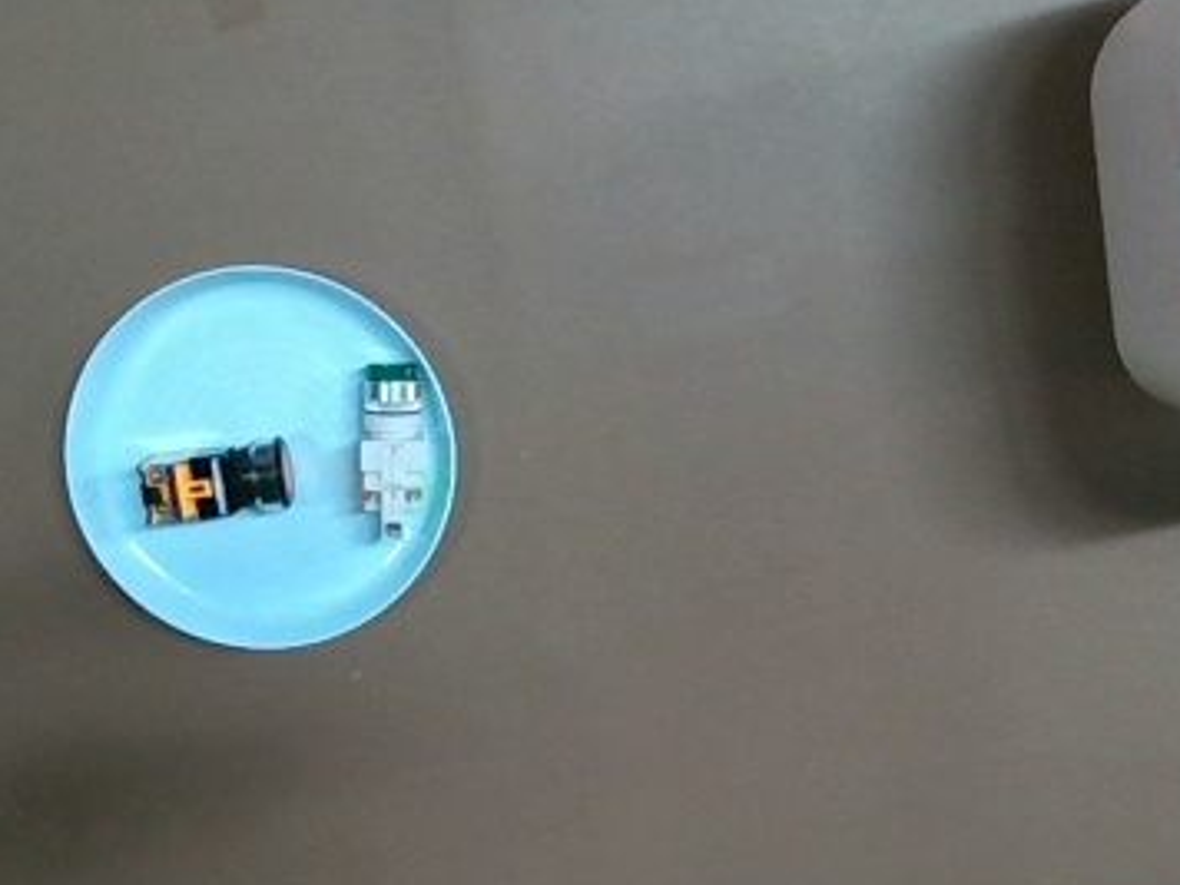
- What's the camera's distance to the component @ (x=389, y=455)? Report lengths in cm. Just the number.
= 59.2
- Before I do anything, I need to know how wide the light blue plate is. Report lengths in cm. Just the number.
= 18.5
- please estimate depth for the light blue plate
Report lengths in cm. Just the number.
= 61.2
